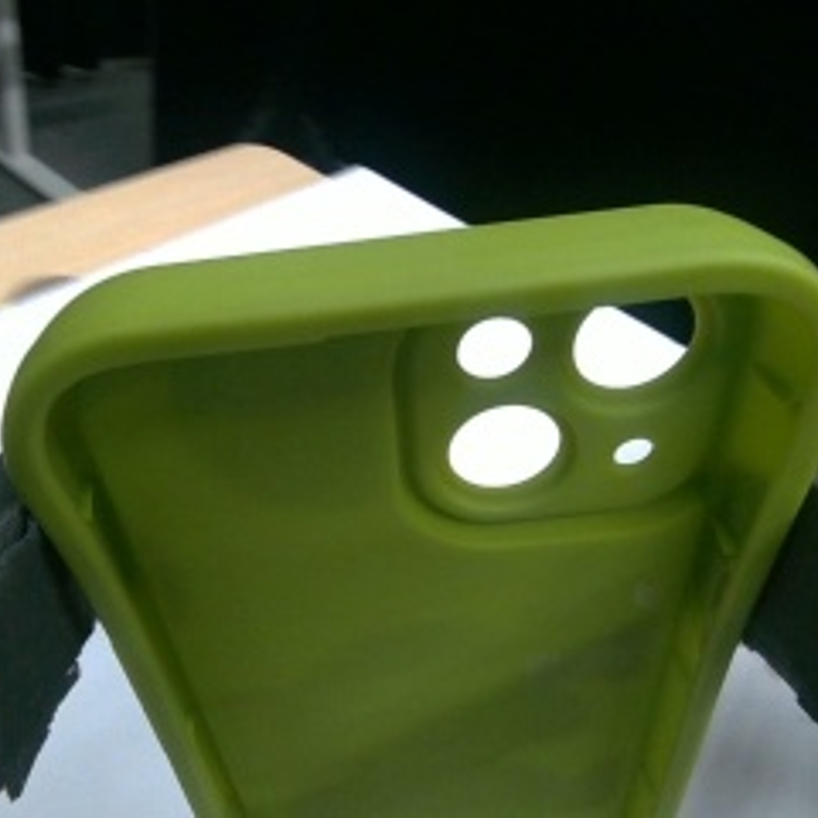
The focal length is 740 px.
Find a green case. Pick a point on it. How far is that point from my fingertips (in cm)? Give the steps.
Where the fingertips would meet: at (407, 458), depth ≈ 11.4 cm
Green case: at (420, 642), depth ≈ 9.0 cm
Forward = object depth - fingertip depth = 9.0 - 11.4 = -2.4 cm
Right of the fingertips ≈ 0.0 cm
Down from the fingertips ≈ 2.1 cm
Distance = √(forward² + right² + down²) = √((-2.4)² + 0.0² + 2.1²) = 3.2 cm
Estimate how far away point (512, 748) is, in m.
0.10
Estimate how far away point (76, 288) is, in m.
0.37
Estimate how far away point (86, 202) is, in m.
0.46
